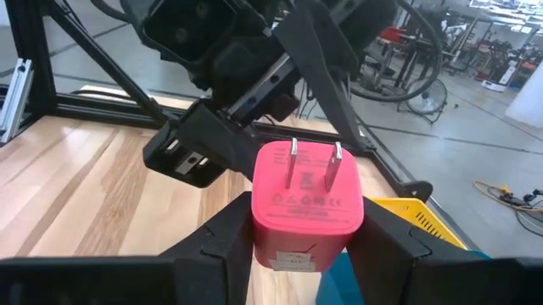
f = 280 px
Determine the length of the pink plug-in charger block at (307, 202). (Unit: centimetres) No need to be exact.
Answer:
5 centimetres.
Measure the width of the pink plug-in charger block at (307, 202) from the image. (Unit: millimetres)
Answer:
35 millimetres.
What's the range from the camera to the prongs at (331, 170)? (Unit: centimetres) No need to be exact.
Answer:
9 centimetres.
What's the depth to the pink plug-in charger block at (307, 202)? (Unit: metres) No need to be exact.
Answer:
0.09 metres.
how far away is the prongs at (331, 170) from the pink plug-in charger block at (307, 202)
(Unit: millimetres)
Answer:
12 millimetres.
